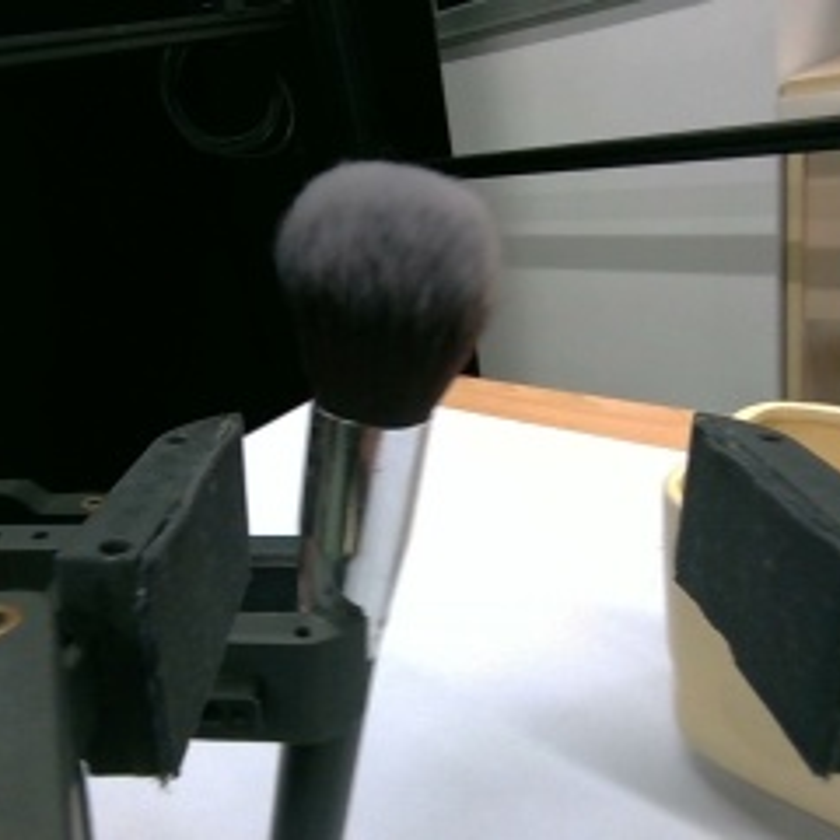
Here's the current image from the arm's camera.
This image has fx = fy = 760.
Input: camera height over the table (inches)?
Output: 9.2 inches
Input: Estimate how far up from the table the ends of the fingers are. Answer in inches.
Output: 7.2 inches
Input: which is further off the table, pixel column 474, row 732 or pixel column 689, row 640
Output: Pixel column 689, row 640
